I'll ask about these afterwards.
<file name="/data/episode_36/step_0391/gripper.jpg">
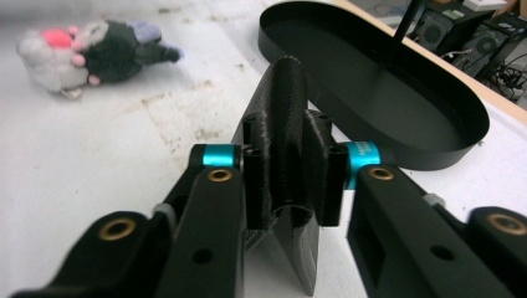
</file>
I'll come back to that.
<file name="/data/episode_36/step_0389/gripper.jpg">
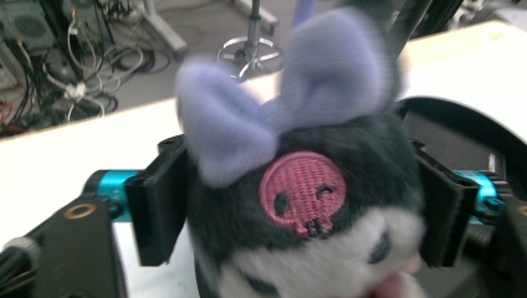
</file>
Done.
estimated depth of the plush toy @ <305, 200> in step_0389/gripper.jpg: 0.071 metres
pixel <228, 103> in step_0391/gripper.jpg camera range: 0.279 metres
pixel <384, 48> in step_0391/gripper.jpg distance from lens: 0.357 metres
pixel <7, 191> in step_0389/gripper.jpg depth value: 0.194 metres
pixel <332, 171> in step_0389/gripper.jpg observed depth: 0.073 metres
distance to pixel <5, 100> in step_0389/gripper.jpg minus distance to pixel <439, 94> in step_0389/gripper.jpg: 0.727 metres
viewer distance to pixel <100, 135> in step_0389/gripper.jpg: 0.233 metres
